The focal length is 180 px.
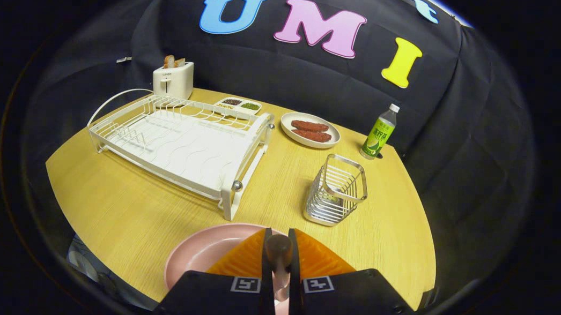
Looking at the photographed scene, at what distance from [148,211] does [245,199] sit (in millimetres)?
179

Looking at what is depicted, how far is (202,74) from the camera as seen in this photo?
667 millimetres

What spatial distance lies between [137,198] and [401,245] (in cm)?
54.2

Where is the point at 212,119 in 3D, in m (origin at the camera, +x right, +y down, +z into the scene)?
(-0.202, -0.132, 0.485)

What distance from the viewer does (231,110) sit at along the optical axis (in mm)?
407

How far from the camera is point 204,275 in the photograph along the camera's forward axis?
2.41 inches

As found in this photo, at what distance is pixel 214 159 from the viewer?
353 mm

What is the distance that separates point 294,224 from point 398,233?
25.0 cm

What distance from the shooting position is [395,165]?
534mm

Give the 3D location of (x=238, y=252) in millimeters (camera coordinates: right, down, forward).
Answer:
(-28, 72, 98)

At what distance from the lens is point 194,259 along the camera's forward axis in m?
0.175

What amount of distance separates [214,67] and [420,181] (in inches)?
48.78

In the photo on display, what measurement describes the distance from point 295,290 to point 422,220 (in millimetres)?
493

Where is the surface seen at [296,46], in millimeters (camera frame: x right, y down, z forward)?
(62, -516, 571)

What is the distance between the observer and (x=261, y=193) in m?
0.320

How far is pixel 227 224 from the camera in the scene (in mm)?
213

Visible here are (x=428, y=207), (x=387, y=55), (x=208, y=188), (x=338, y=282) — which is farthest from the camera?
(x=428, y=207)

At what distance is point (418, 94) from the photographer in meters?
0.630

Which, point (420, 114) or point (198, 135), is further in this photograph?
point (420, 114)

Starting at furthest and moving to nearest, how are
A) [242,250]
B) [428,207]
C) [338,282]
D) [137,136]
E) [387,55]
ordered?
[428,207] > [387,55] > [137,136] > [242,250] > [338,282]

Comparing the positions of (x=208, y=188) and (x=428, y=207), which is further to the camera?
(x=428, y=207)

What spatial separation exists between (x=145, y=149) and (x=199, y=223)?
0.249m

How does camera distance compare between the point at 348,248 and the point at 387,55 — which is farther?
the point at 387,55
